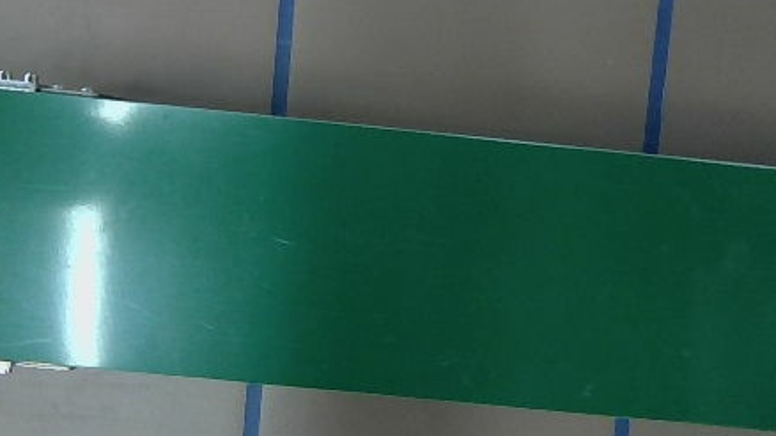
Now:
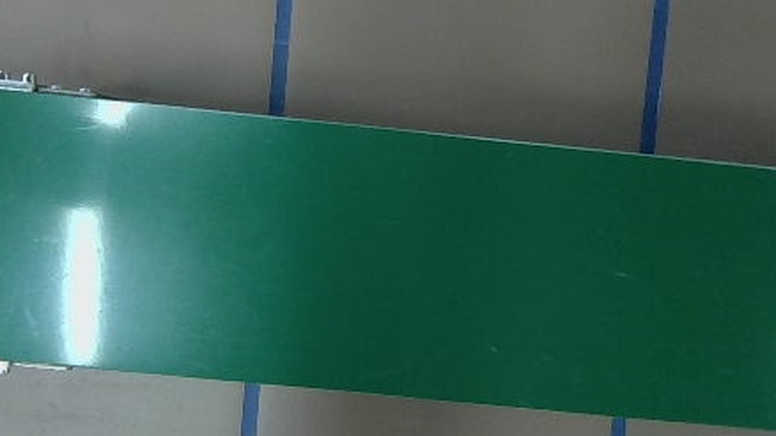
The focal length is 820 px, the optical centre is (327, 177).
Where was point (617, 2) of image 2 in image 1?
[620, 2]
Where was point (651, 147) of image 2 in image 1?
[654, 147]
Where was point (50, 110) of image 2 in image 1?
[51, 110]
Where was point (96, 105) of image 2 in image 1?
[98, 105]
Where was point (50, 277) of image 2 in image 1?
[52, 277]
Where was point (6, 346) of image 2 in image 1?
[7, 346]
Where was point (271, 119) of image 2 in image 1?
[274, 119]
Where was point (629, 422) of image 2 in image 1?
[632, 423]
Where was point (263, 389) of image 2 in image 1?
[265, 389]
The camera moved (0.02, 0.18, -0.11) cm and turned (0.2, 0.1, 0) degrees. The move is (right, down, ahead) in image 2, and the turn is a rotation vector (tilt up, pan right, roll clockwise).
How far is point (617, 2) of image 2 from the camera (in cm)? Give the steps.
Match in image 1: (620, 2)
Lens distortion: small
Without the rotation = (620, 2) rotated by (-0.2, -0.1, 0) degrees = (618, 5)
Parallax in y = 5 - 2 = 3 px, too small to triangulate
Depth by eye ≈ 52.6 cm
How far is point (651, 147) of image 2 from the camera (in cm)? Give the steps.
Match in image 1: (654, 147)
Lens distortion: small
Without the rotation = (654, 147) rotated by (-0.2, -0.1, 0) degrees = (652, 150)
Parallax in y = 150 - 147 = 3 px, too small to triangulate
Depth by eye ≈ 52.9 cm
